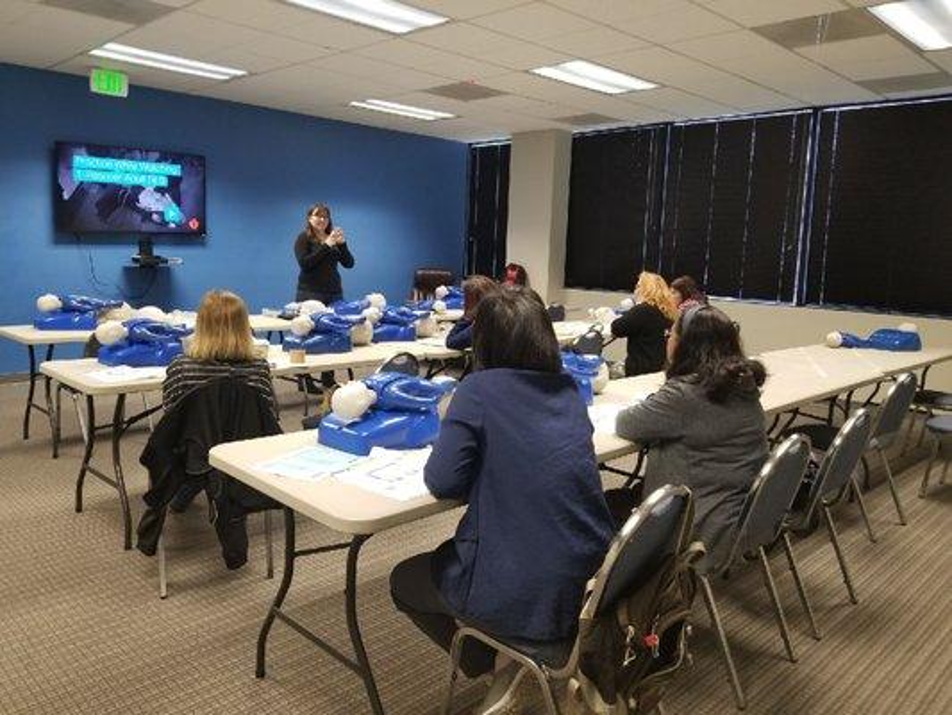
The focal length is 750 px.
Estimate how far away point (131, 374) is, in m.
3.12
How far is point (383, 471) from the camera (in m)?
1.94
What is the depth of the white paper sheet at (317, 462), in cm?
200.4
